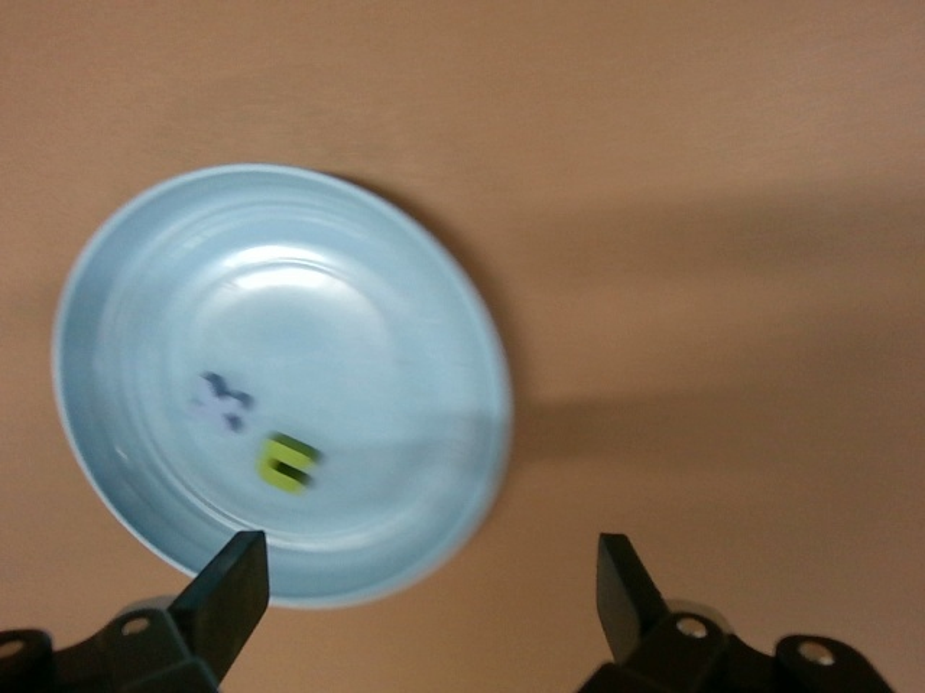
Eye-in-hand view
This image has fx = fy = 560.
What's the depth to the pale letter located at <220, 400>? about 256 millimetres
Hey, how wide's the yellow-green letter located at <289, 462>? about 24 millimetres
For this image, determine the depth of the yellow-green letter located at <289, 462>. about 263 millimetres
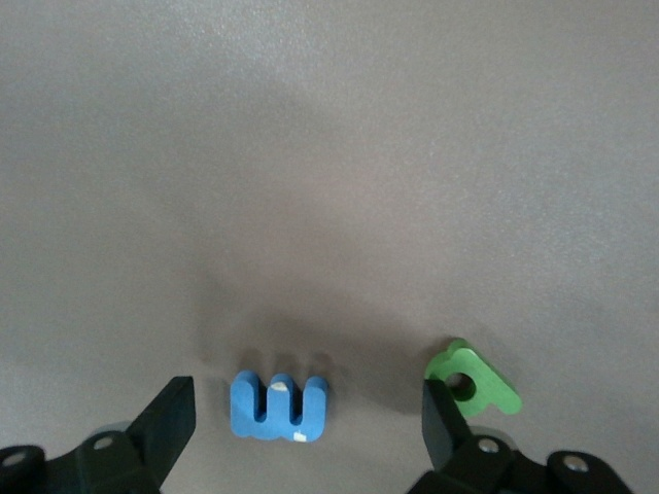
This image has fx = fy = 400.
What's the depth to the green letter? about 141 millimetres
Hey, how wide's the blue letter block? about 24 millimetres
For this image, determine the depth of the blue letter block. about 148 millimetres
